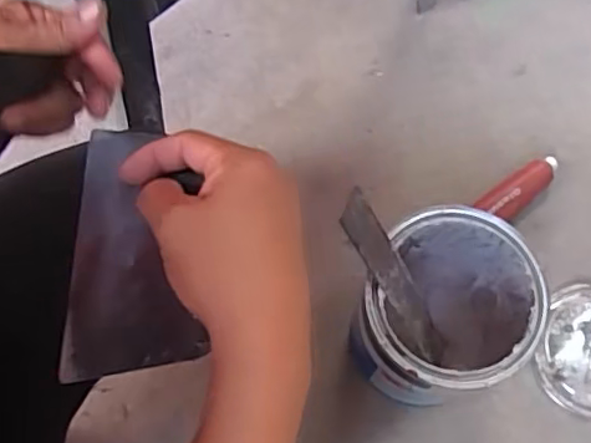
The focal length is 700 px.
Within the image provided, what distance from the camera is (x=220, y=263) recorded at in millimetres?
314

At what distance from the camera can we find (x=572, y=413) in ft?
2.56

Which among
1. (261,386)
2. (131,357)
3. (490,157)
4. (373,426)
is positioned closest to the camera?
(261,386)

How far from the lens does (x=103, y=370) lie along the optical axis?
14.73 inches

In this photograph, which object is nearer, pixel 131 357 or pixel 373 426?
pixel 131 357

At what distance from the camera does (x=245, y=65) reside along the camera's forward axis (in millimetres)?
918

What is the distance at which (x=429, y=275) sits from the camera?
2.621 ft

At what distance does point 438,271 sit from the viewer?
2.611 ft

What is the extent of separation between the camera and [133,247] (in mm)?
385

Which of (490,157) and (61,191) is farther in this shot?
(490,157)

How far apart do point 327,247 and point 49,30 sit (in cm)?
47.3

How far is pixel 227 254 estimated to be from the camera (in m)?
0.31

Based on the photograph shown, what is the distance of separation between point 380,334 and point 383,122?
0.36 metres

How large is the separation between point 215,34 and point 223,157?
2.054 feet

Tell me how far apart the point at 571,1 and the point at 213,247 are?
82.1 cm

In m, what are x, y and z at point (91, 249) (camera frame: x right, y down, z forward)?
(-0.113, 0.015, 0.395)

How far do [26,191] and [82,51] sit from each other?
0.20m

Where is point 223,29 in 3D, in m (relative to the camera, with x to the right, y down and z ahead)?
(-0.095, -0.253, 0.930)

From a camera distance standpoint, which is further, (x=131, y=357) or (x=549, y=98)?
(x=549, y=98)

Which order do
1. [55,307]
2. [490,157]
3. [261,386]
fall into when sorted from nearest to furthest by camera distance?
[261,386], [55,307], [490,157]

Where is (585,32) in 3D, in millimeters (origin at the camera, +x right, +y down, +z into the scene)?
(394, -256, 937)

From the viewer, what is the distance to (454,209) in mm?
644

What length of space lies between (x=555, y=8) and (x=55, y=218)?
73.1cm
